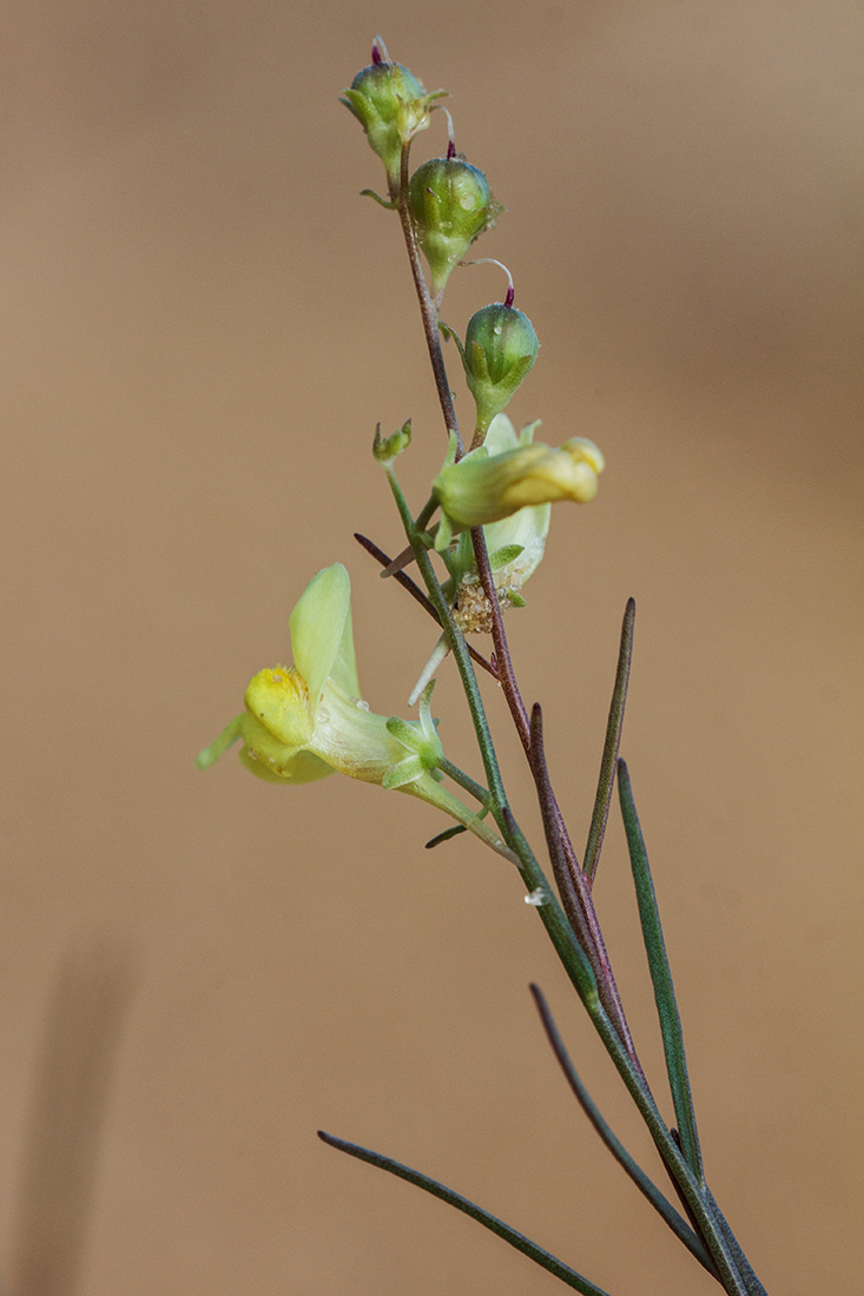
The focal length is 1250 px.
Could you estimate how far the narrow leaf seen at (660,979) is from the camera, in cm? 7.0 cm.
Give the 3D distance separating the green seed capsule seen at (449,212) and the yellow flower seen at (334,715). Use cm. 2.8 cm.
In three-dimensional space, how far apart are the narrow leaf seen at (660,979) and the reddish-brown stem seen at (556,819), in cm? 1.3 cm.
